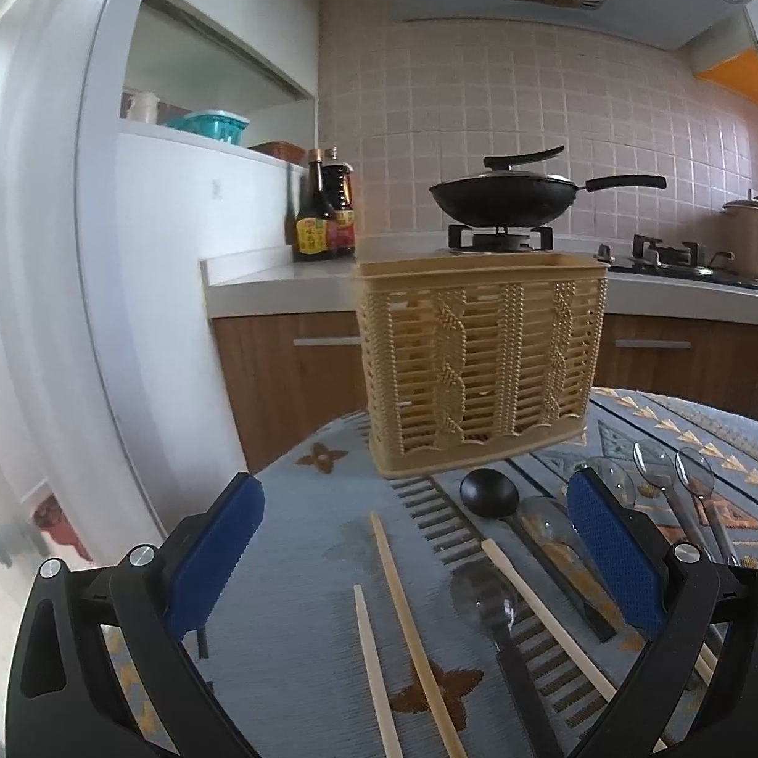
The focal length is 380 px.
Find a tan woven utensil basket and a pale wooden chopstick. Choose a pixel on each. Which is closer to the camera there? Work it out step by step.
Tan woven utensil basket: pixel (479, 352), depth ~ 24.2 cm
Pale wooden chopstick: pixel (414, 644), depth ~ 14.5 cm
Depths: 14.5 < 24.2
Closer: pale wooden chopstick
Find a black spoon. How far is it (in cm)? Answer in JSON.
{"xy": [490, 494], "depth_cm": 22.3}
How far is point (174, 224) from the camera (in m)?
0.429
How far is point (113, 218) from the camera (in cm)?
30.6
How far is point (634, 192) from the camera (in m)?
0.902
